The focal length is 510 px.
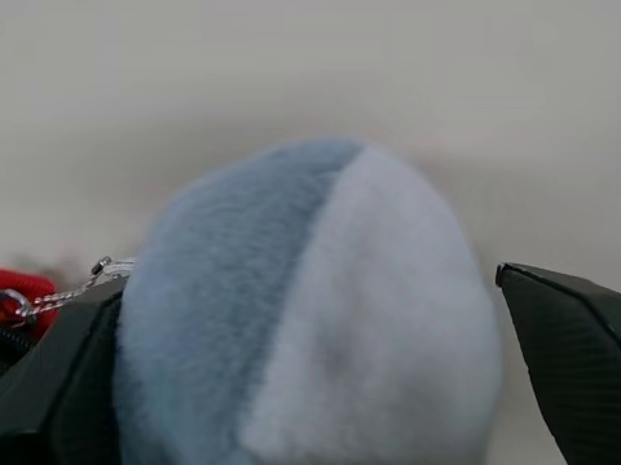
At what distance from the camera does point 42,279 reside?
121 millimetres

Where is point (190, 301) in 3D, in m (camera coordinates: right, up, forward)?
(-0.017, -0.010, 0.071)

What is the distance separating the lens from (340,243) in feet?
0.241

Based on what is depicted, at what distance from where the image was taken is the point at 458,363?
8.2 centimetres

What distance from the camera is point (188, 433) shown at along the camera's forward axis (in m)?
0.065

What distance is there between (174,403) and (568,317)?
59 millimetres

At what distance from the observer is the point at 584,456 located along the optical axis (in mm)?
75

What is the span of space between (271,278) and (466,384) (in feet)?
0.126

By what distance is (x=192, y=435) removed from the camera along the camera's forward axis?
6.5 centimetres

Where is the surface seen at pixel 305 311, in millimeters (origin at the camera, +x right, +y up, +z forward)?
(-1, -11, 69)

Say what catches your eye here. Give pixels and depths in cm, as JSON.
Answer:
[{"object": "small grey plush charm", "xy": [303, 344], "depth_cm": 6.7}]

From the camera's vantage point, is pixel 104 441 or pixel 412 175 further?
pixel 412 175

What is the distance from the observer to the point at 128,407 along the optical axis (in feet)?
0.235

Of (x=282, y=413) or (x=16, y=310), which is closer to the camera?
(x=282, y=413)

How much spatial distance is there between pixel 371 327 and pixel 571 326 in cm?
3.1

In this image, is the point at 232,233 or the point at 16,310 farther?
the point at 16,310

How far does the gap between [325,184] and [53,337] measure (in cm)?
4.4

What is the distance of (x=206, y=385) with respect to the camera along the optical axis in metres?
0.066
